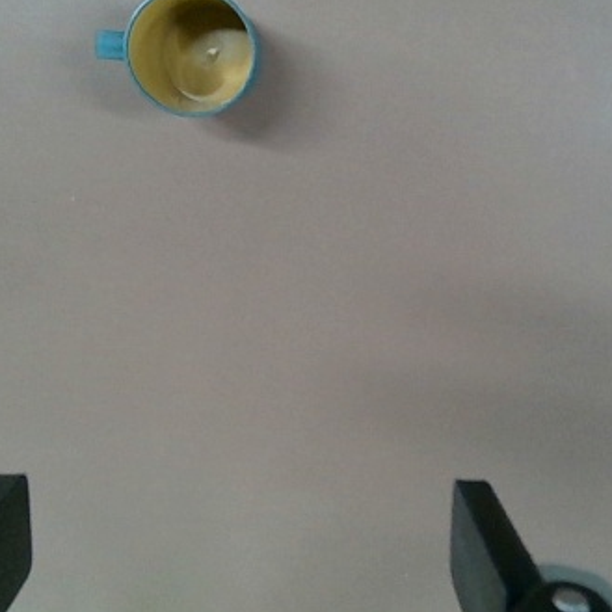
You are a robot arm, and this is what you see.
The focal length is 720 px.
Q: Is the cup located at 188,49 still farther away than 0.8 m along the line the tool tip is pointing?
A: no
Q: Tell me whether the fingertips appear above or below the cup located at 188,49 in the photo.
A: In the photo, the fingertips are below the cup located at 188,49.
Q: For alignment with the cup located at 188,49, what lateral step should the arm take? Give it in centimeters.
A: Looks like 6.5 cm left.
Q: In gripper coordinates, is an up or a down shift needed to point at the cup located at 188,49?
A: It's up in the gripper's frame.
